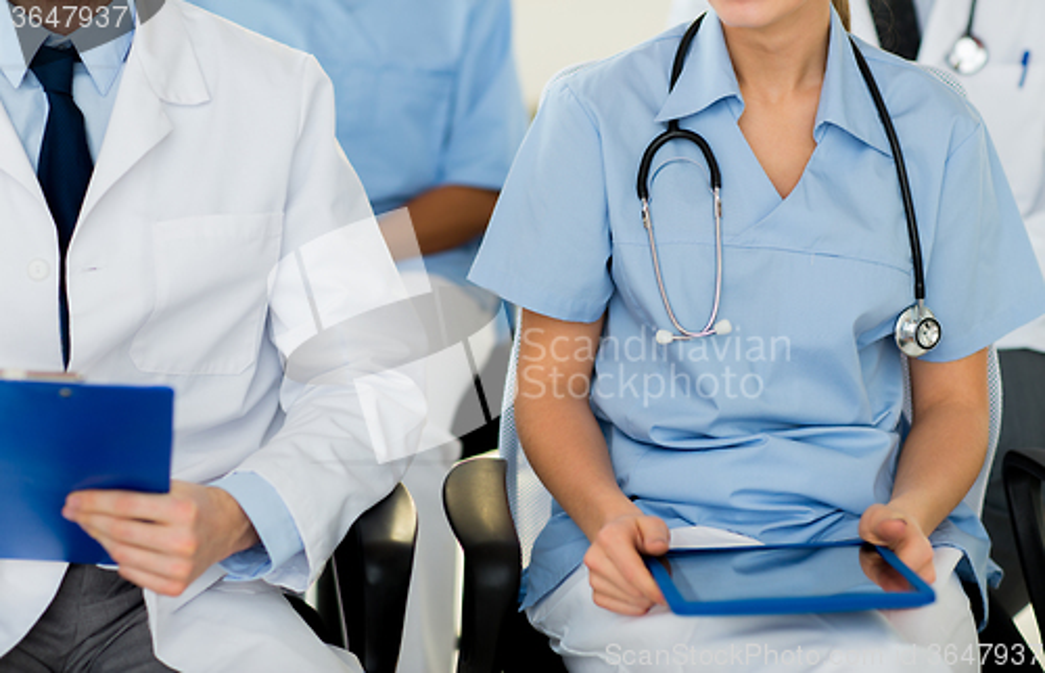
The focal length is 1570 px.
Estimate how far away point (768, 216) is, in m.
1.450
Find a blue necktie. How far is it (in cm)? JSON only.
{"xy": [63, 159], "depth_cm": 133.5}
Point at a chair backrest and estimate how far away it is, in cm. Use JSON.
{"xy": [538, 494], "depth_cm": 157.1}
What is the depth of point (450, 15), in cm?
189.8
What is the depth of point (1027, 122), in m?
2.079
